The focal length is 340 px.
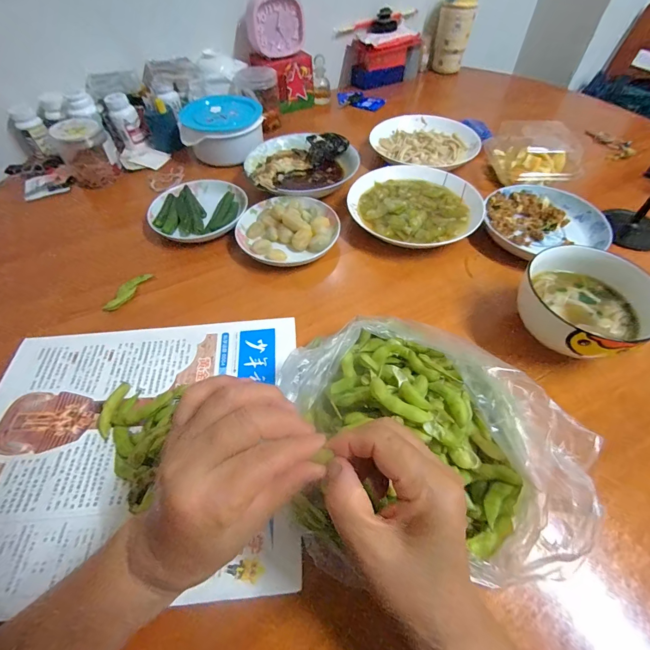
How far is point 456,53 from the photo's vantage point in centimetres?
94.8

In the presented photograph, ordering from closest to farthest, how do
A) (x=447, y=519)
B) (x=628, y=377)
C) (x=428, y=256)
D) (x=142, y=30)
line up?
(x=447, y=519)
(x=628, y=377)
(x=428, y=256)
(x=142, y=30)

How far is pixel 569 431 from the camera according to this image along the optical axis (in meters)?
0.26

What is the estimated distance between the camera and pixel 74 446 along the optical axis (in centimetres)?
34.3

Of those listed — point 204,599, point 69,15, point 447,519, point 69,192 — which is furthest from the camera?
point 69,15

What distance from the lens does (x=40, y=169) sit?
68.4 cm

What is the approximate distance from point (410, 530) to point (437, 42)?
122.2 centimetres

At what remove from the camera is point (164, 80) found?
0.73m

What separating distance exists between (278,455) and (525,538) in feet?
0.67

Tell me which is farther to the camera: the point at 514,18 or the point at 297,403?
the point at 514,18

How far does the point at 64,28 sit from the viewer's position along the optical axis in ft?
2.41

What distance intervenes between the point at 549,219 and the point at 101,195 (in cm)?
77.8

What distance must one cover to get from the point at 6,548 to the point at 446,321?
0.50 meters

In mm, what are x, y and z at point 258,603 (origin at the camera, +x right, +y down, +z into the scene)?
(-53, 221, 269)

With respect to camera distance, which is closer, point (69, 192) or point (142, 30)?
point (69, 192)

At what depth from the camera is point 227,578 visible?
275mm

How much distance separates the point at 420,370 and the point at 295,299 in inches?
7.98

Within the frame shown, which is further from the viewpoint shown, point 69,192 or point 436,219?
point 69,192

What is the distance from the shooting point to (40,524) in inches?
11.94

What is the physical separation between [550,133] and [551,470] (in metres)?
0.67

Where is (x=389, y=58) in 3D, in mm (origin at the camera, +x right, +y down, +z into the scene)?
(170, -695, 886)

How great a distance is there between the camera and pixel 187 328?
1.397 ft

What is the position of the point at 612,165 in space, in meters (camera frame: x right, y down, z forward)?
(0.565, -0.314, 0.666)
